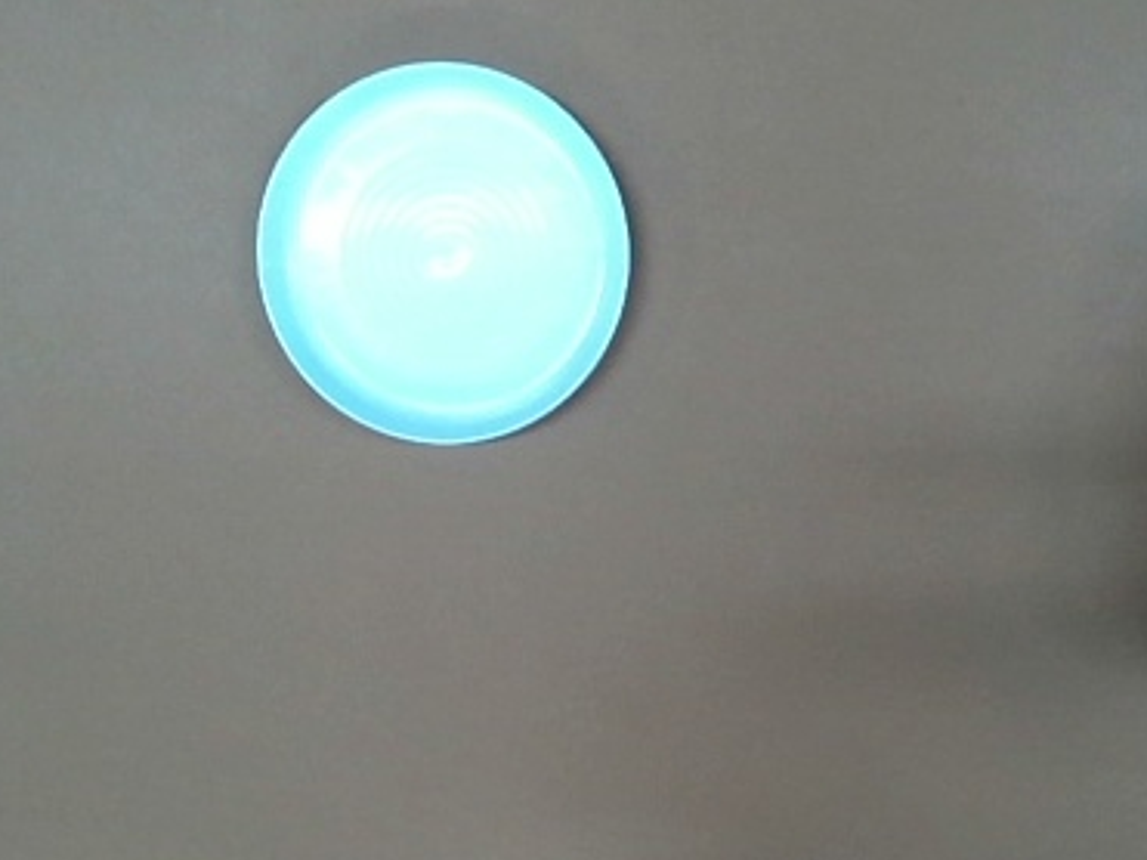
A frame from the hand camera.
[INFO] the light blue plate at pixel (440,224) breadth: 184 millimetres
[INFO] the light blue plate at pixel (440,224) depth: 599 millimetres
